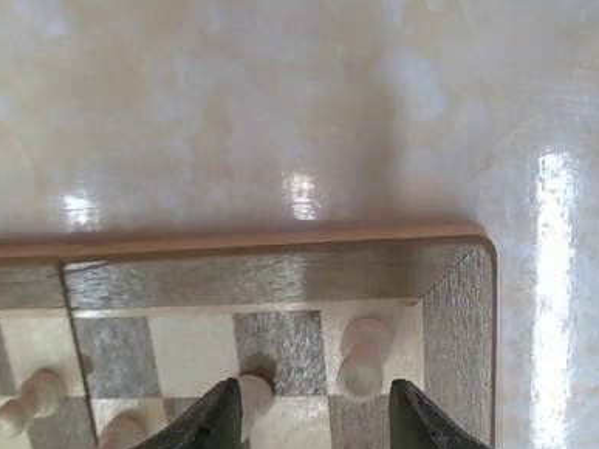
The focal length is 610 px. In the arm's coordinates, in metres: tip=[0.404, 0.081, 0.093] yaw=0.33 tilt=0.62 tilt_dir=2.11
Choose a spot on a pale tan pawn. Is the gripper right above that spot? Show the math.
Pale tan pawn: pixel (41, 398)
Where the gripper would land: (340, 333)
Error right in the picture ≈ -0.103 m
Error up in the picture ≈ -0.026 m
Picture right, in the arm's axes = (cos(yaw), sin(yaw)) = (cos(0.33), sin(0.33)) = (0.946, 0.324)
Picture up, in the arm's axes = (-sin(yaw), cos(yaw)) = (-0.324, 0.946)
Move = error right × picture right + error up × picture up = -0.103 × (0.946, 0.324) + (-0.026) × (-0.324, 0.946) = (-0.089, -0.058) m
New position = tip + move = (0.404, 0.081) + (-0.089, -0.058) = (0.315, 0.023) m
Length of the move = √((-0.089)² + (-0.058)²) = 0.106 m
Lined up (within 0.02 m)? 0.106 ≥ 0.02, so no
